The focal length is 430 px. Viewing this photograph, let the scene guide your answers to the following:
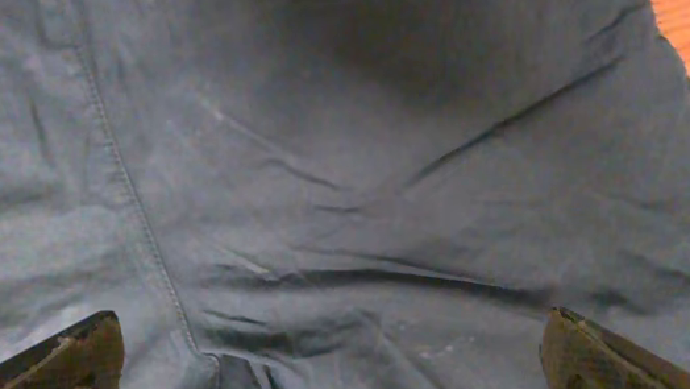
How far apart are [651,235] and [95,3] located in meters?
0.335

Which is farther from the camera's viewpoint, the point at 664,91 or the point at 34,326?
the point at 664,91

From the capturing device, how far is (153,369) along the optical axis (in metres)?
0.234

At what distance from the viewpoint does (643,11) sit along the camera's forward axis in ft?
0.800

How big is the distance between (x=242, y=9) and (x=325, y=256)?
0.461 ft

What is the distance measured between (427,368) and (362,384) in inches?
1.50

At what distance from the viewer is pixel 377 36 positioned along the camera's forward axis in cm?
23.2

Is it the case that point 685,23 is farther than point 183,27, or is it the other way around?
point 685,23

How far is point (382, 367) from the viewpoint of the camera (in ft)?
0.804

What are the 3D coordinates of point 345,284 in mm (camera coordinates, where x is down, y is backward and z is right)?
(50, -240, 0)

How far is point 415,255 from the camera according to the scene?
242 millimetres

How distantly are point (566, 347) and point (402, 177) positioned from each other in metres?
0.156

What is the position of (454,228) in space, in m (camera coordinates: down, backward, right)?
(0.019, -0.243, 0.061)

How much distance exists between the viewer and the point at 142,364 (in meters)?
0.233

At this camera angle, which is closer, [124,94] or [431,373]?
[124,94]

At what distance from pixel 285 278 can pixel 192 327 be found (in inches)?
2.28

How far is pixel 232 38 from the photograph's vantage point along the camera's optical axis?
0.225 meters

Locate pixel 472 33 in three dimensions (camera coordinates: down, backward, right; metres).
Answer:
(-0.089, -0.236, 0.070)

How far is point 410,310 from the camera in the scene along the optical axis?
244mm

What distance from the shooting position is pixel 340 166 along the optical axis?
0.235 m

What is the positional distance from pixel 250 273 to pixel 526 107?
0.179m
